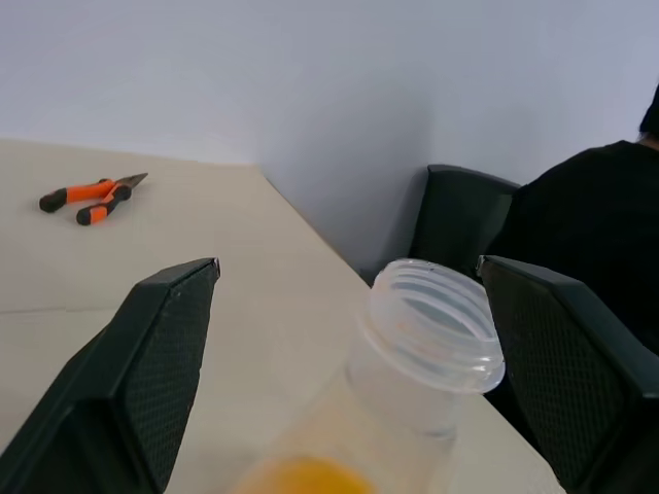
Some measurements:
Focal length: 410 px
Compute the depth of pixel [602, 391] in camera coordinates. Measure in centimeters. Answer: 6.0 cm
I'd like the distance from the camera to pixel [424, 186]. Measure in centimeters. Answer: 100.7 cm
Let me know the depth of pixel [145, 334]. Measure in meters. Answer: 0.063 m
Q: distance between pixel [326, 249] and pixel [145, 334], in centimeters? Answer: 54.8 cm
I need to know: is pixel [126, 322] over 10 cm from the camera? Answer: no
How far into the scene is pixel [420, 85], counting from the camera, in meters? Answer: 0.867 m
